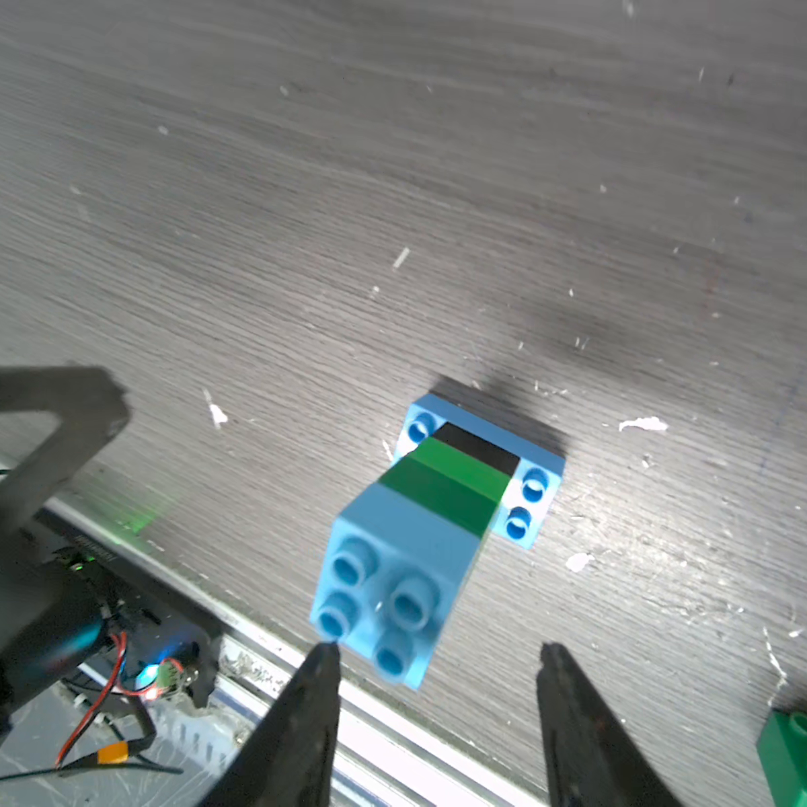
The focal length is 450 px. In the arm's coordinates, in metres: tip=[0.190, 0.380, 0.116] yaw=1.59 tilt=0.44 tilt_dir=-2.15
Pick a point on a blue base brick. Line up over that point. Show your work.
Blue base brick: at (401, 559)
Going straight down, the gripper lands at: (528, 504)
Gap right in the image ≈ -0.015 m
Gap up in the image ≈ 0.015 m (measured in the arm's xy plane; from this camera angle, the point appears below the landing spot)
Image right, in the arm's axes = (cos(yaw), sin(yaw)) = (cos(1.59), sin(1.59)) = (-0.019, 1.000)
Image up, in the arm's axes = (-sin(yaw), cos(yaw)) = (-1.000, -0.019)
Move = gap right * image right + gap up * image up = -0.015 * (-0.019, 1.000) + 0.015 * (-1.000, -0.019) = (-0.015, -0.015) m
New position = tip + move = (0.190, 0.380) + (-0.015, -0.015) = (0.175, 0.365) m
Distance to move = sqrt((-0.015)^2 + (-0.015)^2) = 0.021 m
Lined up before moving (within 0.02 m)? 0.021 >= 0.02, so no
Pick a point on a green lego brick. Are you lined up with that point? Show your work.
Green lego brick: at (804, 777)
Going straight down, the gripper lands at: (528, 504)
Gap right in the image ≈ 0.097 m
Gap up in the image ≈ -0.075 m
Image right, in the arm's axes = (cos(yaw), sin(yaw)) = (cos(1.59), sin(1.59)) = (-0.019, 1.000)
Image up, in the arm's axes = (-sin(yaw), cos(yaw)) = (-1.000, -0.019)
Move = gap right * image right + gap up * image up = 0.097 * (-0.019, 1.000) + (-0.075) * (-1.000, -0.019) = (0.073, 0.098) m
New position = tip + move = (0.190, 0.380) + (0.073, 0.098) = (0.263, 0.478) m
Distance to move = sqrt(0.073^2 + 0.098^2) = 0.122 m
Lined up (within 0.02 m)? 0.122 >= 0.02, so no
